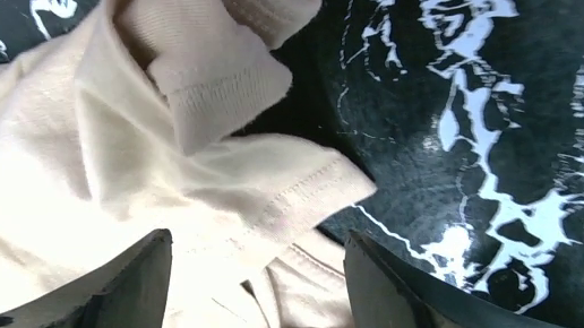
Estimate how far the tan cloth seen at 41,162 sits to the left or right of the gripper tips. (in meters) left 0.080 meters
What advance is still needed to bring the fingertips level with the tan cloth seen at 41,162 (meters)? 0.031 meters
